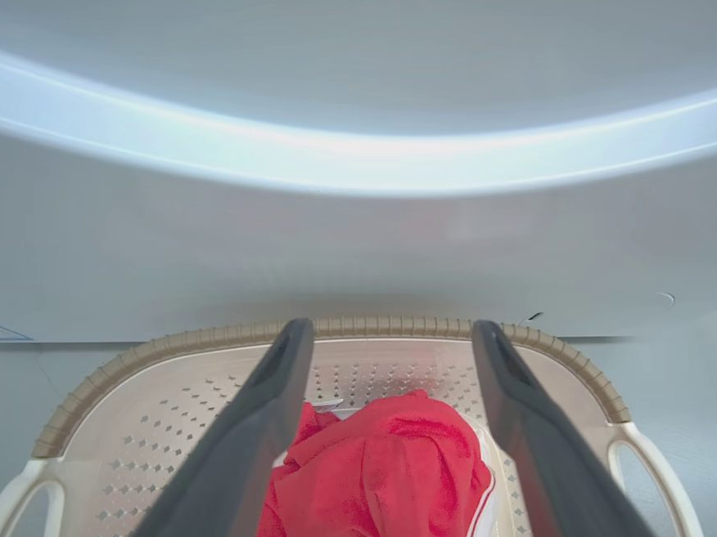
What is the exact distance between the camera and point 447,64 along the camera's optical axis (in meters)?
0.131

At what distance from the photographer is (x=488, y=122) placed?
14.5cm

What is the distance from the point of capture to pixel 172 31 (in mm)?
122

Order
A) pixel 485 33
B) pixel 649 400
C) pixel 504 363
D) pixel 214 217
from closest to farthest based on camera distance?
pixel 504 363 < pixel 485 33 < pixel 214 217 < pixel 649 400

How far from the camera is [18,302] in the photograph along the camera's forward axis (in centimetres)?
24.4

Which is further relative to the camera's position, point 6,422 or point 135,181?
point 6,422

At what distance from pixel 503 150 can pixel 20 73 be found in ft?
0.514

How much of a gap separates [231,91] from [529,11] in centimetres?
9.6

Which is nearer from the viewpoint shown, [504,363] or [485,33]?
[504,363]

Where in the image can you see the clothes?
(383, 476)

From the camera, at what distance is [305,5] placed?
117 millimetres

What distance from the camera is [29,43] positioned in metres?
0.121

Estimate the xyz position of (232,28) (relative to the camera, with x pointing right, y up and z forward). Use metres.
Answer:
(-0.036, 0.069, 0.122)

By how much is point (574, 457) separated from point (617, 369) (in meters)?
0.379

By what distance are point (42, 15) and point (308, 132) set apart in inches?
3.07

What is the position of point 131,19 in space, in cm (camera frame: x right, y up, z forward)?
(-6.3, 7.0, 11.9)

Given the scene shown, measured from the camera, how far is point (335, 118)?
0.145m

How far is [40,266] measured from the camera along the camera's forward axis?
206mm
